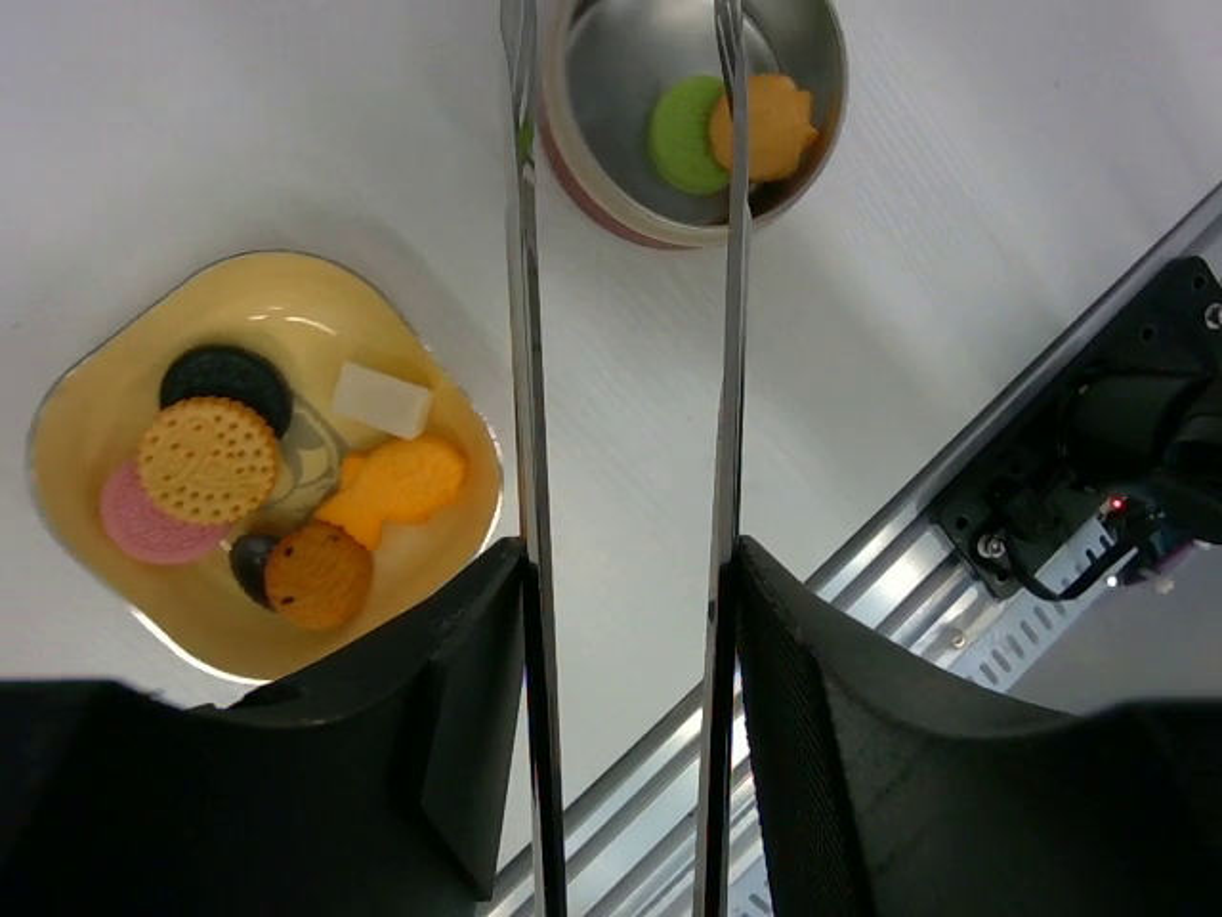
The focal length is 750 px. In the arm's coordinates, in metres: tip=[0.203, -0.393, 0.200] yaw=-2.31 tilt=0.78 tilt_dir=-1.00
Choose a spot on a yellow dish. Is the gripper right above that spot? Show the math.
Yellow dish: pixel (77, 402)
Going straight down, the gripper lands at: (525, 453)
Gap right in the picture ≈ -0.159 m
Gap up in the picture ≈ 0.027 m
Picture right, in the arm's axes = (cos(yaw), sin(yaw)) = (cos(-2.31), sin(-2.31)) = (-0.674, -0.739)
Picture up, in the arm's axes = (-sin(yaw), cos(yaw)) = (0.739, -0.674)
Move = gap right · picture right + gap up · picture up = -0.159 · (-0.674, -0.739) + 0.027 · (0.739, -0.674) = (0.127, 0.099) m
Goal = tip + move = (0.203, -0.393) + (0.127, 0.099) = (0.330, -0.294) m
Distance to move = √(0.127² + 0.099²) = 0.161 m
Lined up (within 0.02 m)? 0.161 ≥ 0.02, so no
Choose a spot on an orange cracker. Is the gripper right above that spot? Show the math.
Orange cracker: pixel (396, 484)
Going straight down, the gripper lands at: (525, 453)
Gap right in the picture ≈ -0.053 m
Gap up in the picture ≈ -0.008 m
Picture right, in the arm's axes = (cos(yaw), sin(yaw)) = (cos(-2.31), sin(-2.31)) = (-0.674, -0.739)
Picture up, in the arm's axes = (-sin(yaw), cos(yaw)) = (0.739, -0.674)
Move = gap right · picture right + gap up · picture up = -0.053 · (-0.674, -0.739) + (-0.008) · (0.739, -0.674) = (0.030, 0.045) m
Goal = tip + move = (0.203, -0.393) + (0.030, 0.045) = (0.233, -0.348) m
Distance to move = √(0.030² + 0.045²) = 0.054 m
Lined up (within 0.02 m)? 0.054 ≥ 0.02, so no
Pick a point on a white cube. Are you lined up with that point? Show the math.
White cube: pixel (382, 402)
Going straight down, the gripper lands at: (525, 453)
Gap right in the picture ≈ -0.057 m
Gap up in the picture ≈ 0.025 m
Picture right, in the arm's axes = (cos(yaw), sin(yaw)) = (cos(-2.31), sin(-2.31)) = (-0.674, -0.739)
Picture up, in the arm's axes = (-sin(yaw), cos(yaw)) = (0.739, -0.674)
Move = gap right · picture right + gap up · picture up = -0.057 · (-0.674, -0.739) + 0.025 · (0.739, -0.674) = (0.057, 0.025) m
Goal = tip + move = (0.203, -0.393) + (0.057, 0.025) = (0.260, -0.368) m
Distance to move = √(0.057² + 0.025²) = 0.062 m
Lined up (within 0.02 m)? 0.062 ≥ 0.02, so no
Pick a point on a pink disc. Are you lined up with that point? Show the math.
Pink disc: pixel (134, 526)
Going straight down, the gripper lands at: (525, 453)
Gap right in the picture ≈ -0.148 m
Gap up in the picture ≈ -0.020 m
Picture right, in the arm's axes = (cos(yaw), sin(yaw)) = (cos(-2.31), sin(-2.31)) = (-0.674, -0.739)
Picture up, in the arm's axes = (-sin(yaw), cos(yaw)) = (0.739, -0.674)
Move = gap right · picture right + gap up · picture up = -0.148 · (-0.674, -0.739) + (-0.020) · (0.739, -0.674) = (0.085, 0.123) m
Goal = tip + move = (0.203, -0.393) + (0.085, 0.123) = (0.288, -0.270) m
Distance to move = √(0.085² + 0.123²) = 0.150 m
Lined up (within 0.02 m)? 0.150 ≥ 0.02, so no
